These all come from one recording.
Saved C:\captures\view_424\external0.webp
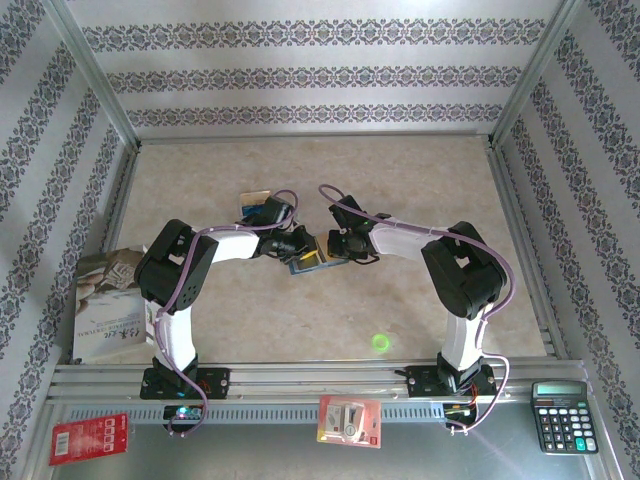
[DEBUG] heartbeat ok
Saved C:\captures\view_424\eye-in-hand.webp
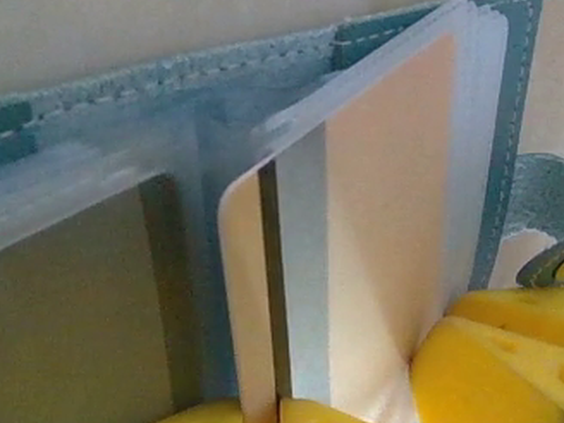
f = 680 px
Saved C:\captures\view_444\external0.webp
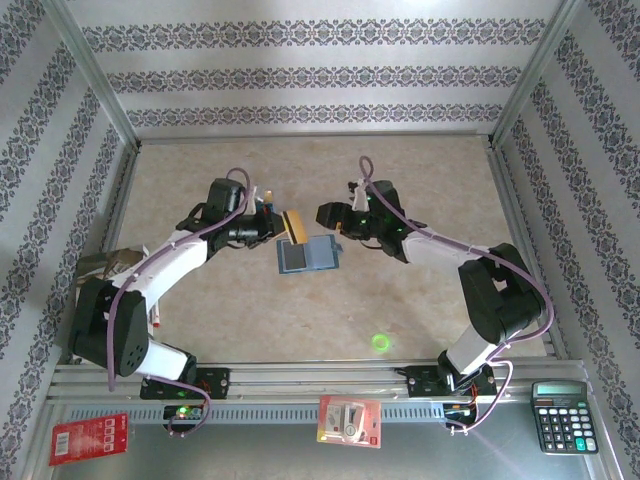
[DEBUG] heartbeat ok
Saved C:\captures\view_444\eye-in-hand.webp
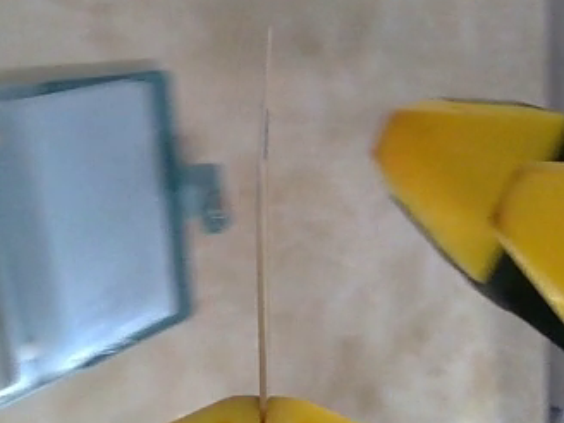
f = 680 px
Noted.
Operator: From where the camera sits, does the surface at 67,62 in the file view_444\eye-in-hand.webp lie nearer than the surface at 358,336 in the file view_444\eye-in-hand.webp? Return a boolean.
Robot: true
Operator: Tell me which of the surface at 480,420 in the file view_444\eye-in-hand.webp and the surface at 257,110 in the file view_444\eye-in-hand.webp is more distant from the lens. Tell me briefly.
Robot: Looks like the surface at 480,420 in the file view_444\eye-in-hand.webp.
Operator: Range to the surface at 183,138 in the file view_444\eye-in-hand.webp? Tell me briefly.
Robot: Around 28.3 centimeters.
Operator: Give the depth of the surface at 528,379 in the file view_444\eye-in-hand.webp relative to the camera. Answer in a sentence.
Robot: The surface at 528,379 in the file view_444\eye-in-hand.webp sits about 64.3 centimeters away.
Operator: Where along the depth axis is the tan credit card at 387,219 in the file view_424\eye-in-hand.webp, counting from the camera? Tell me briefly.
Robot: Depth: 10.5 centimeters.
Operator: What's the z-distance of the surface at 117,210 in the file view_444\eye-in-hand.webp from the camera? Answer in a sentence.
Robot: The depth is 24.5 centimeters.
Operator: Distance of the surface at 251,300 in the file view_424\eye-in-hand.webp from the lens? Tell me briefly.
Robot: Somewhere near 8.3 centimeters.
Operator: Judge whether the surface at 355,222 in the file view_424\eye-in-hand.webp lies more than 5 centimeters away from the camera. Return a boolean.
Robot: true
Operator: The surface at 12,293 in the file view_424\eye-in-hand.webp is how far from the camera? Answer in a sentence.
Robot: The surface at 12,293 in the file view_424\eye-in-hand.webp sits about 6.5 centimeters away.
